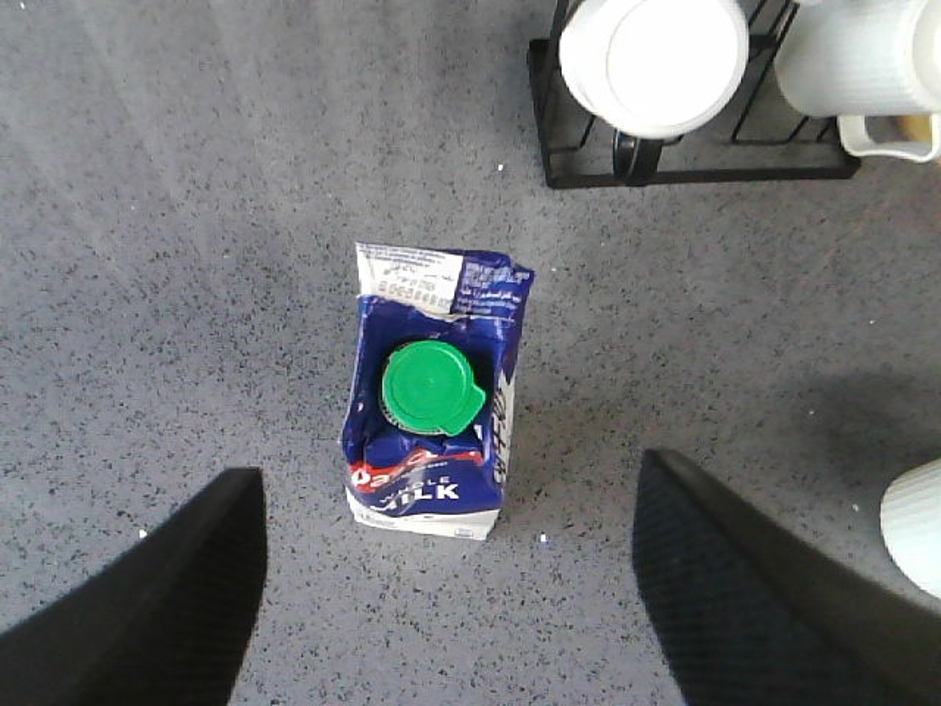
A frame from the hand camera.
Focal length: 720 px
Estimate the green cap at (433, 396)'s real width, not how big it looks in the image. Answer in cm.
The true width of the green cap at (433, 396) is 3.3 cm.
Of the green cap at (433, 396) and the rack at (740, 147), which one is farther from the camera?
Between the rack at (740, 147) and the green cap at (433, 396), the one lying at greater depth is the rack.
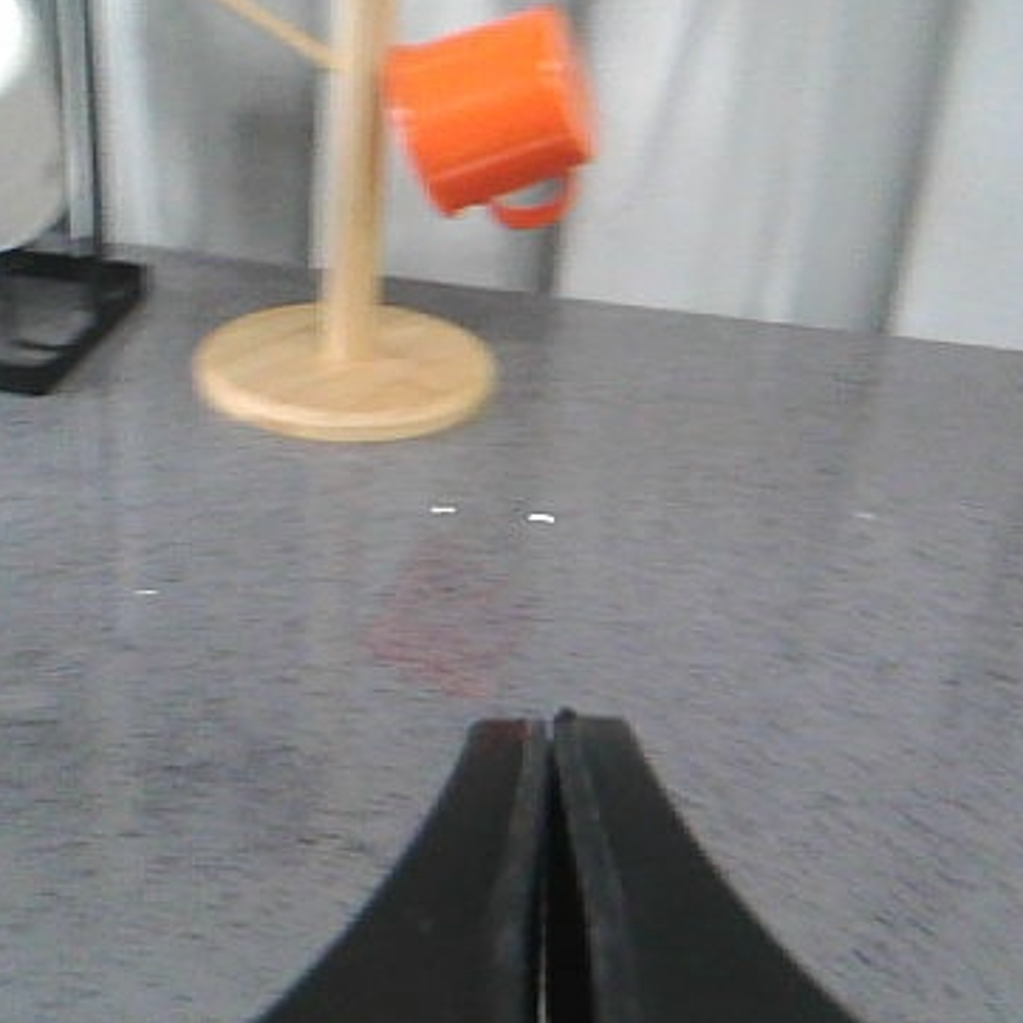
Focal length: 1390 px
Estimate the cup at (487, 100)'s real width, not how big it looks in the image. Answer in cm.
The true width of the cup at (487, 100) is 7.6 cm.
